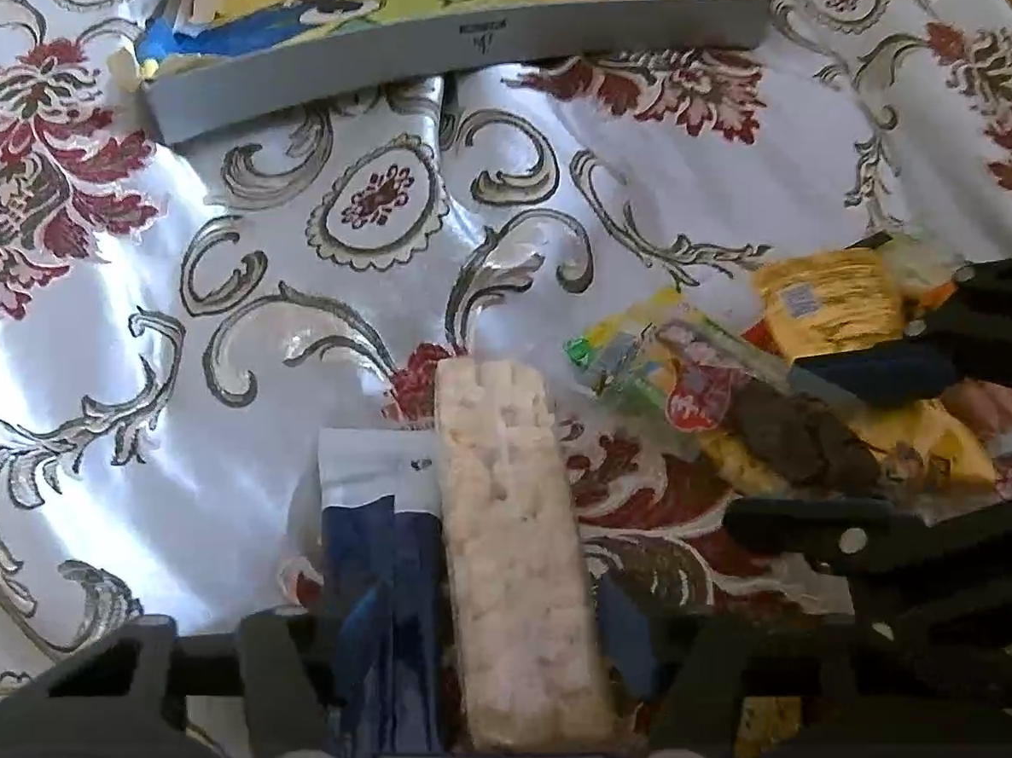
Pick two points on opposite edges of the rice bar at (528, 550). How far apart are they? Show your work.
Real span ≈ 3.4 cm
Opposite edges: (448, 562), (580, 543)
Span in pixels = √((580 - 448)² + (562 - 543)²) = 133 px
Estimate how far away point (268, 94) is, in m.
0.262
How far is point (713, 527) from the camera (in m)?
0.181
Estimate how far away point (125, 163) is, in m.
0.248
